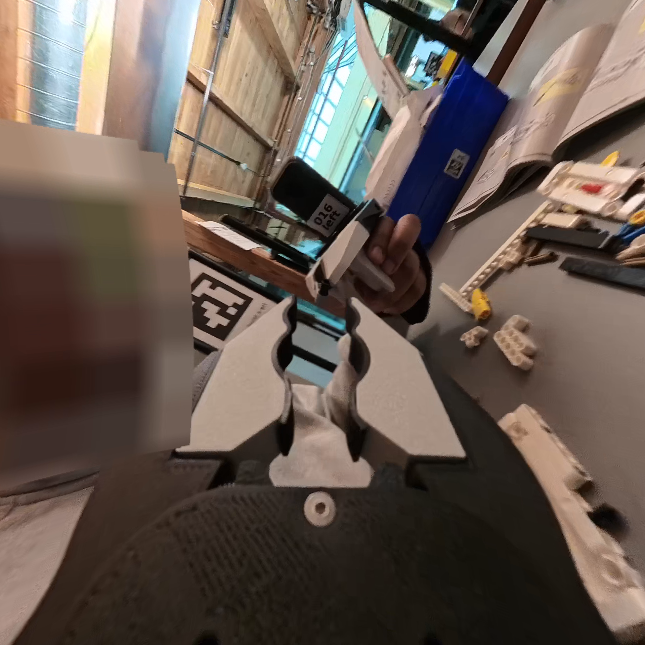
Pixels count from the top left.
How far is the spot at (615, 10) from me, looking through this camera? Roughly is fine.
0.27m
How far is the spot at (438, 133) from me, looking through this camera? Roughly is fine.
0.46m
How far is the spot at (214, 254) from me, looking through this camera? Roughly is fine.
2.03m
How far is the spot at (197, 155) from me, looking through this camera? Roughly is fine.
3.94m
How far is the spot at (312, 9) from me, looking through this camera? Roughly is fine.
4.74m
How far is the spot at (27, 505) from me, looking through this camera? Roughly is fine.
0.22m
Distance between the spot at (27, 505) and the spot at (615, 10) please
Roughly is fine.
0.70m
For this image, is the spot at (382, 71) less than 0.5m away from the camera? Return a boolean.
false
